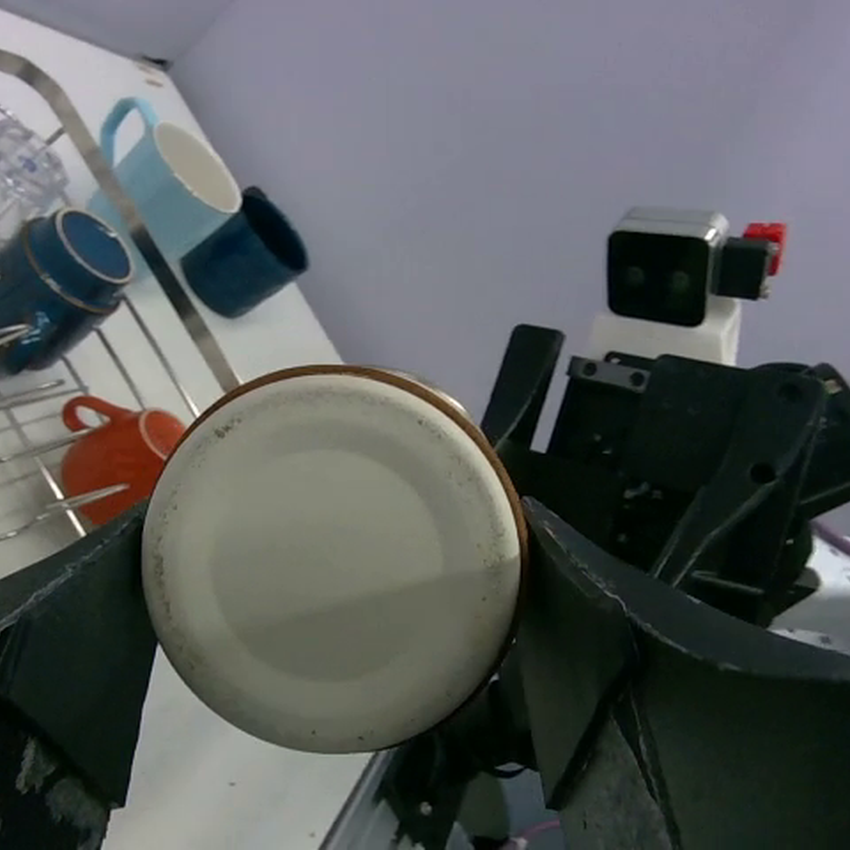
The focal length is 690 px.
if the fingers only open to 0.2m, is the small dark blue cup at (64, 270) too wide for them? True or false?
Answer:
false
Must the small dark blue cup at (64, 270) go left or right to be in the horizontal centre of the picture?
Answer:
right
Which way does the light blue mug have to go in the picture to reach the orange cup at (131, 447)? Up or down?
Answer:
down
